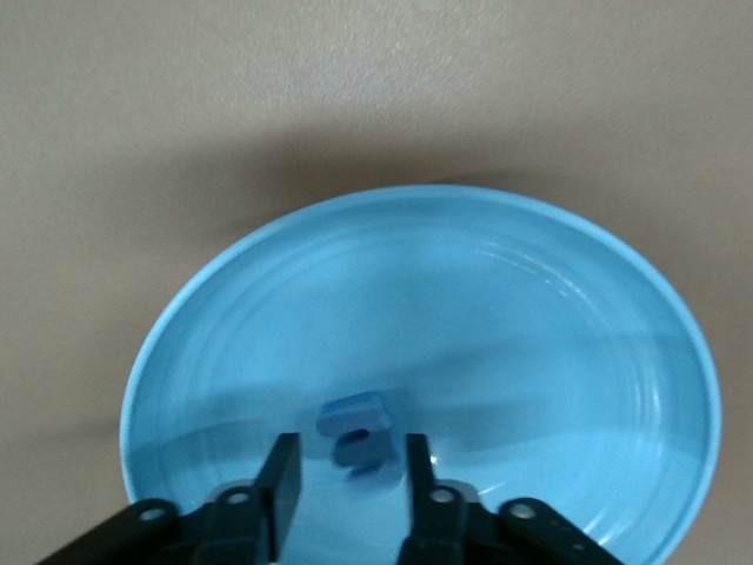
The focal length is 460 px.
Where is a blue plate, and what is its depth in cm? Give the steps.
Pixel: (530, 306)
Edges: (131, 375), (714, 375)
Apparent size = 714 − 131 = 583 px
Actual size ≈ 17.7 cm
Distance from the camera = focal length × actual size ÷ apparent size = 460 × 17.7 ÷ 583 = 14.0 cm
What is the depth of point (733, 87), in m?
0.136
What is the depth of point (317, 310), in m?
0.143
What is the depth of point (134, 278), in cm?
15.0
